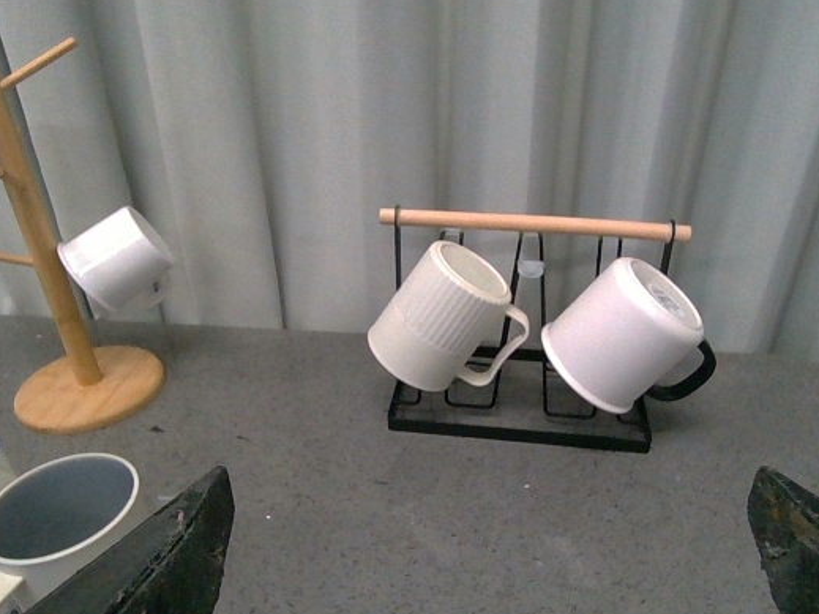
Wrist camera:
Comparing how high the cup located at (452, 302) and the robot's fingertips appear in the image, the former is higher.
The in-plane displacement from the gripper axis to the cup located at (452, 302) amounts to 9 millimeters to the right and 137 millimeters down.
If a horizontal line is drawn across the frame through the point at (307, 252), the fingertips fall below it.
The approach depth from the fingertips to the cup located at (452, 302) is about 341 millimeters.
